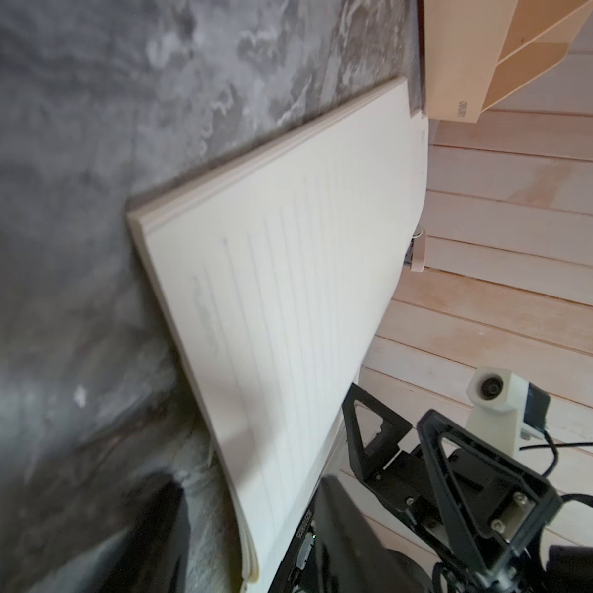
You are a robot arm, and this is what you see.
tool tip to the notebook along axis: 3 cm
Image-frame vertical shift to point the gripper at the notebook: Up
